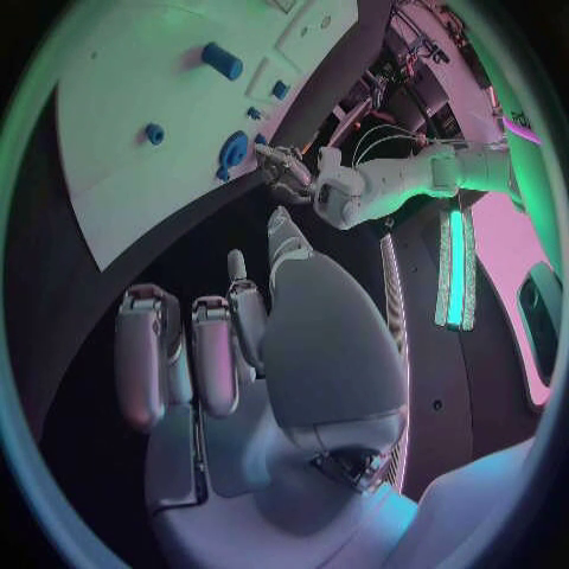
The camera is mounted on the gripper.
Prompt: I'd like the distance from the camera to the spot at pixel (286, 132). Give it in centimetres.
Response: 37.0

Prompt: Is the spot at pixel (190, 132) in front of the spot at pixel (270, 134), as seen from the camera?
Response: yes

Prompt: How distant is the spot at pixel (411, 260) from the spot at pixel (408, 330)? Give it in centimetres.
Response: 82.8

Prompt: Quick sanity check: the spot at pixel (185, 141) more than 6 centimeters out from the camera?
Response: yes

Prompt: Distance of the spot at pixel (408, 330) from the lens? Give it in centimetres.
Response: 126.9

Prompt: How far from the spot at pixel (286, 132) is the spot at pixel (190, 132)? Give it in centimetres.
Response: 33.1

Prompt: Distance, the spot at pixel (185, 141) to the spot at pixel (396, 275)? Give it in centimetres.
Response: 223.9

